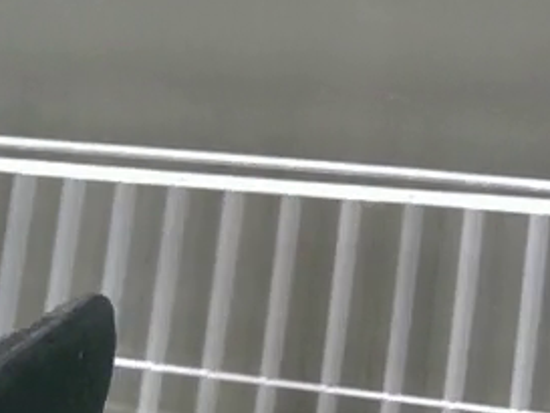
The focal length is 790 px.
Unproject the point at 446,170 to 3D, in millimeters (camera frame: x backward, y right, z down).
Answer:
(-372, 82, -17)

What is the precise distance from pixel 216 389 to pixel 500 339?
139 mm

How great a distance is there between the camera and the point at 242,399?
1.265 feet

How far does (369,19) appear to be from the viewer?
0.39 meters

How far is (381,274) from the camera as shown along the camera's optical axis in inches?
14.69

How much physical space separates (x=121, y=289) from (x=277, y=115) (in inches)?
4.62

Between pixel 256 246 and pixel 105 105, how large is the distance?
11.2cm

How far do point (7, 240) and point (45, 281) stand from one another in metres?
0.03

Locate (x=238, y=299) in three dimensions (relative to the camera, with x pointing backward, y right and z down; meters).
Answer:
(-0.392, -0.017, 0.045)

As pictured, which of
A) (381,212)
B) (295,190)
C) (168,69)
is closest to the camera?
(295,190)

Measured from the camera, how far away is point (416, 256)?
0.37 meters

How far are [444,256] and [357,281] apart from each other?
0.04 metres

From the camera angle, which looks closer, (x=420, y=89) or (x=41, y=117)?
(x=420, y=89)

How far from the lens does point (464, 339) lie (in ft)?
1.18

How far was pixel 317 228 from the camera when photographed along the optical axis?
1.261 ft

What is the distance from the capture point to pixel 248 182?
348 millimetres

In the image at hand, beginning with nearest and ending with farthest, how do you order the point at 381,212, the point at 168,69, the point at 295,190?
1. the point at 295,190
2. the point at 381,212
3. the point at 168,69

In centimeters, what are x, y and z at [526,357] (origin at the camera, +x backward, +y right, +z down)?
(-35.0, 11.5, 6.9)

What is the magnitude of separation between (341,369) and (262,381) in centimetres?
3.9

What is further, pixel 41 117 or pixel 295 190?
pixel 41 117

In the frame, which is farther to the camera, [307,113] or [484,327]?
[307,113]

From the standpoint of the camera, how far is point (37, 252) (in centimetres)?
42.4

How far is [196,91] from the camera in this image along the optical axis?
411mm
